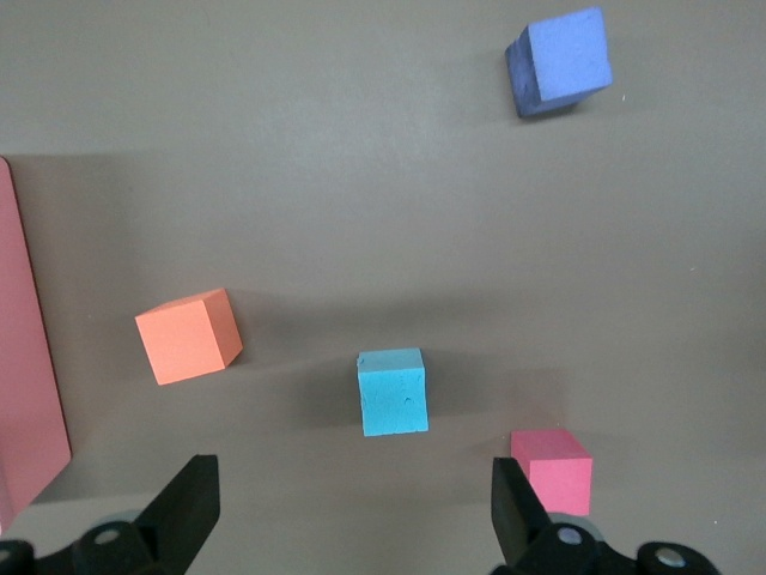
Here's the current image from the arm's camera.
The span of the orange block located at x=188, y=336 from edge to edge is 3.1 inches.
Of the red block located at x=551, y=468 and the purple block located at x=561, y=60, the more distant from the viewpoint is the red block.
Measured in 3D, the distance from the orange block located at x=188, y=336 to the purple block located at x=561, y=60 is 14.7 inches.
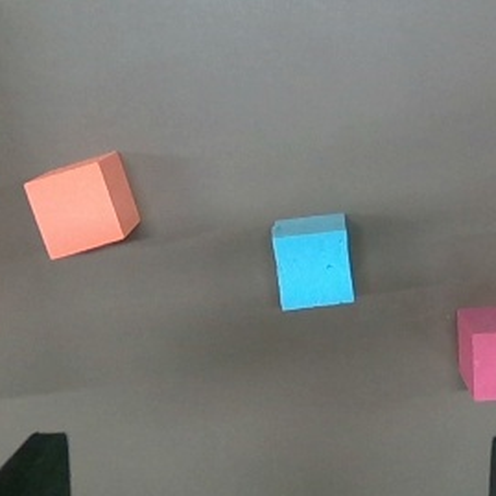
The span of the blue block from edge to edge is 2.2 inches.
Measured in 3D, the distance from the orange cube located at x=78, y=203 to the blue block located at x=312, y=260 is 7.2 inches.
